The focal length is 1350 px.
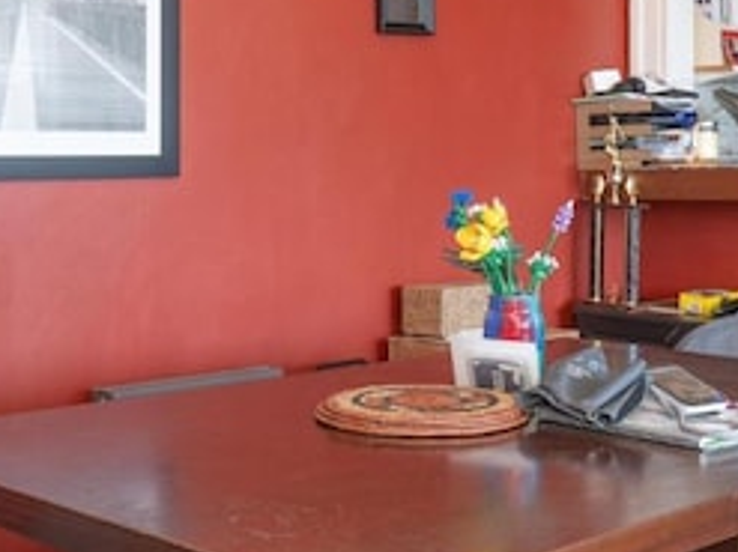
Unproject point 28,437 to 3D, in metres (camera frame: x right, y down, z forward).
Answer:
(-0.44, 0.21, 1.84)

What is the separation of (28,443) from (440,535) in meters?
0.69

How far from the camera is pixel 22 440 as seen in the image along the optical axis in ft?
5.98

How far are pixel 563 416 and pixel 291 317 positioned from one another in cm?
153

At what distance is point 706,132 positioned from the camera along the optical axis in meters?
4.02

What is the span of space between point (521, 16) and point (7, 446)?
2444 mm

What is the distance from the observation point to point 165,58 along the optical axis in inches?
118

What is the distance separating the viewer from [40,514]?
150 cm

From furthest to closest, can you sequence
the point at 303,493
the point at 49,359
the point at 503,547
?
the point at 49,359 → the point at 303,493 → the point at 503,547

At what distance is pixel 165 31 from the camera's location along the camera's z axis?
9.78 feet

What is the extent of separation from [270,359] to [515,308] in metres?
1.31

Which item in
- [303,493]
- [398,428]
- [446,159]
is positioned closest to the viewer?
[303,493]

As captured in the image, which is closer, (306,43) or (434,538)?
(434,538)

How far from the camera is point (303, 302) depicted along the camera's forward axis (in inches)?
131

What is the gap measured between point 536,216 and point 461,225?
198 centimetres

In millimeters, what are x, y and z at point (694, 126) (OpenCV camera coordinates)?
(984, -449, 4001)

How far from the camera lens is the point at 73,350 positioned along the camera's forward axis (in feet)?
9.56

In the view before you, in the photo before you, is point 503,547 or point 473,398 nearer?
point 503,547

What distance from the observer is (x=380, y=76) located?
3463 mm

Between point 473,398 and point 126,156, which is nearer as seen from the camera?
point 473,398

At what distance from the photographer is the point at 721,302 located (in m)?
3.75

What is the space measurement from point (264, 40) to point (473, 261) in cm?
136

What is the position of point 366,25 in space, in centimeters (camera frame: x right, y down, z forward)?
(-1, -64, 341)
